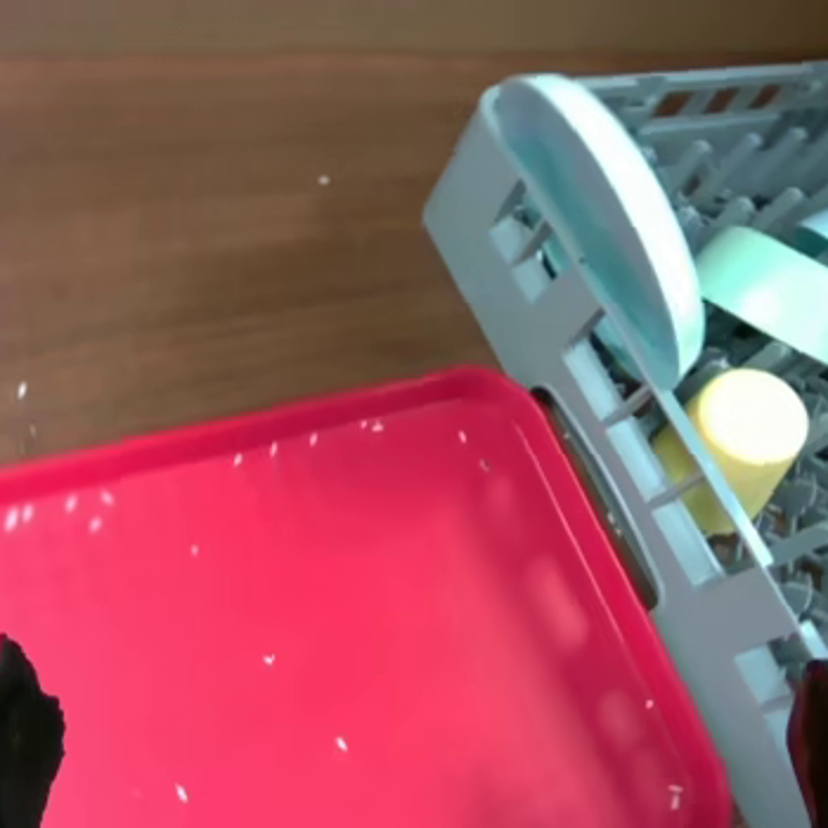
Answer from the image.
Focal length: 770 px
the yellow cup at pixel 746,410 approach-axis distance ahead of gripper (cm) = 29.3
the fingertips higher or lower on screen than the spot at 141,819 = higher
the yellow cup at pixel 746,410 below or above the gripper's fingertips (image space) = above
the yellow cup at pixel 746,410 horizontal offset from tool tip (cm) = right by 16.8
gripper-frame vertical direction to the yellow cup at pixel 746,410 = down
